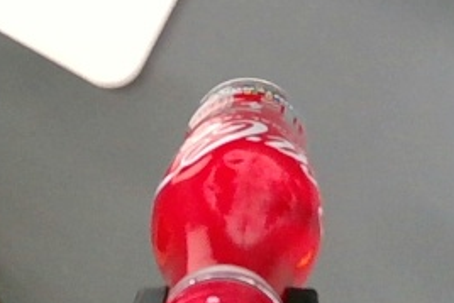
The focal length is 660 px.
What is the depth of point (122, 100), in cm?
61.5
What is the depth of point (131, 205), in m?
0.629
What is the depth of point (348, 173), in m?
0.611
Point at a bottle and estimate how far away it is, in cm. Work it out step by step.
Location: (236, 219)
Opposite edges: (157, 259), (313, 263)
Size in pixels = sqrt((313 - 157)^2 + (263 - 259)^2) = 156 px
Real size ≈ 4.0 cm
Distance = focal length * real size / size in pixels = 660 * 4.0 / 156 = 16.9 cm
